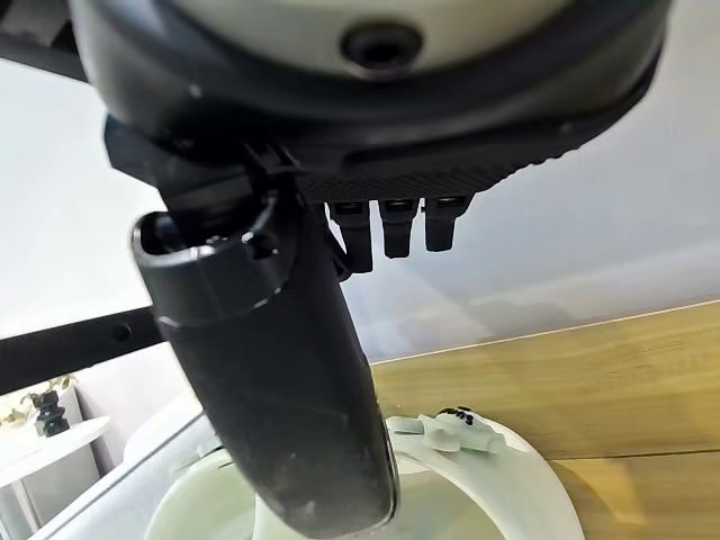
- lens-to-pixel [695, 51] distance: 0.182m
- pixel [529, 488] ↔ pixel [399, 172] distance: 0.157m
- pixel [716, 73] depth estimate: 0.182m
- pixel [529, 488] depth estimate: 0.152m
- pixel [640, 401] rearward offset from pixel [399, 172]: 0.114m
